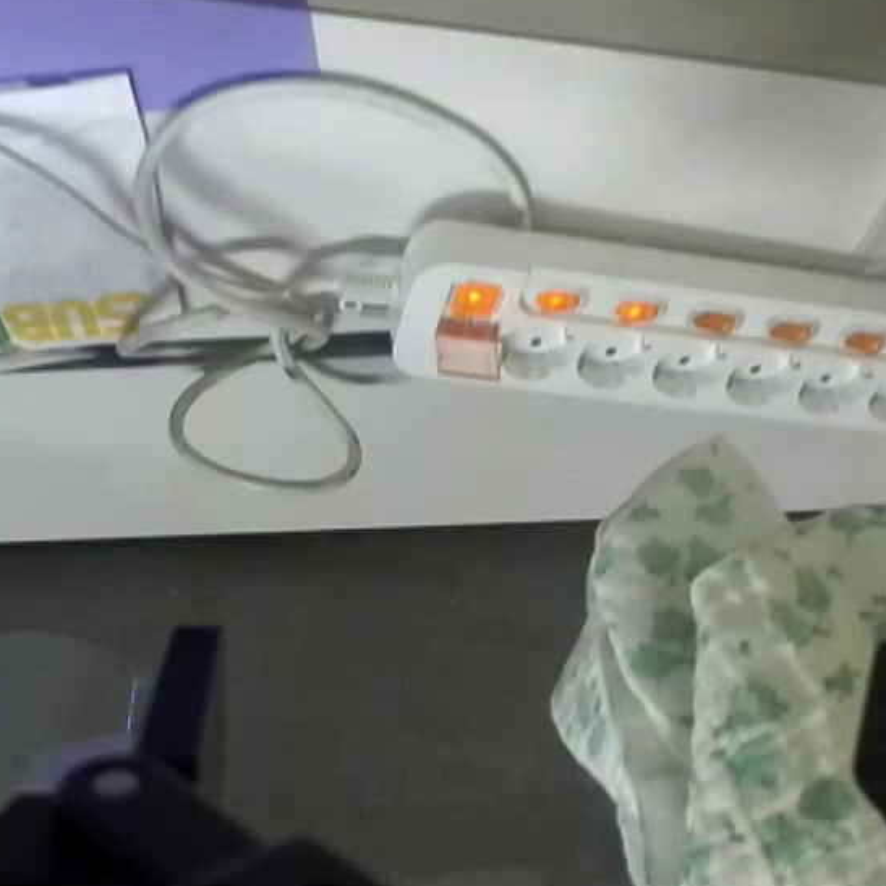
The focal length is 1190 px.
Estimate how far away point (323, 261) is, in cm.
62.2
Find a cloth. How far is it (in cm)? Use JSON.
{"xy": [742, 601], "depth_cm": 29.7}
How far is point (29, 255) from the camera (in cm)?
61.3
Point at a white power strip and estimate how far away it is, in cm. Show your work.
Pixel: (548, 313)
Endpoints: (681, 408), (701, 256)
Size in pixels = √((701 − 681)² + (408 − 256)²) = 153 px
Physical size ≈ 8.4 cm
Distance from the camera = focal length × physical size / size in pixels = 1190 × 8.4 / 153 = 65.3 cm
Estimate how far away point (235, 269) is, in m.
0.630
